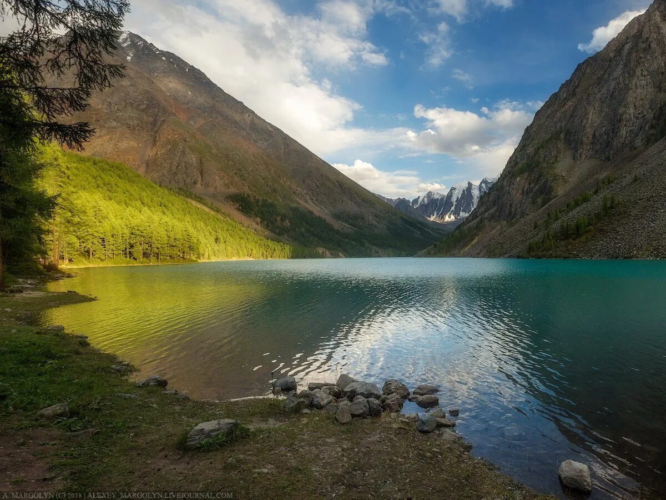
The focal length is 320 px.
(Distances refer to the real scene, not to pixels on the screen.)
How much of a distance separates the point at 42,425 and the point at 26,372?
5.37m

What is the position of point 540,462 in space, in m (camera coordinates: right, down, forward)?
(7.08, 7.23, 10.96)

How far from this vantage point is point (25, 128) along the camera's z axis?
512 inches

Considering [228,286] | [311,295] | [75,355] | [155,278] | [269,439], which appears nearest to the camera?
[269,439]

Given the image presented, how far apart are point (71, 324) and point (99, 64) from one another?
25119 mm

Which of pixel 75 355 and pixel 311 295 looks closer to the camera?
pixel 75 355

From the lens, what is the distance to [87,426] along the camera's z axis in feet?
34.8

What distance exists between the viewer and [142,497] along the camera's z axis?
7.51 m

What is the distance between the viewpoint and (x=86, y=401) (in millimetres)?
12406

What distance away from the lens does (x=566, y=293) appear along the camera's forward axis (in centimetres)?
4784

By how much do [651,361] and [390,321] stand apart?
1925 centimetres

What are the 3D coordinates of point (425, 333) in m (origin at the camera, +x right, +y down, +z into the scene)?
(8.32, 7.47, 28.80)

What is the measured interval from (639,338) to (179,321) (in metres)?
40.3

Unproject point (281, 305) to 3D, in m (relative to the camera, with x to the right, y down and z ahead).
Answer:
(-6.89, 7.41, 43.19)

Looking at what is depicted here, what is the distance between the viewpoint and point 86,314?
1325 inches

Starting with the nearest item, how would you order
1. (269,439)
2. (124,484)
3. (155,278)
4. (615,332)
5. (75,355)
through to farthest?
1. (124,484)
2. (269,439)
3. (75,355)
4. (615,332)
5. (155,278)

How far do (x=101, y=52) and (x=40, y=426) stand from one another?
14.6m

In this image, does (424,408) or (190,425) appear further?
(424,408)

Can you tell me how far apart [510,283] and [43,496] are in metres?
69.3

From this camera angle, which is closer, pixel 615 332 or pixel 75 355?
pixel 75 355

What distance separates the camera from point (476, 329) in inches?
1177

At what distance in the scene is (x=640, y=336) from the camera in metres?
25.5

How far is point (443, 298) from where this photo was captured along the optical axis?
47.7m
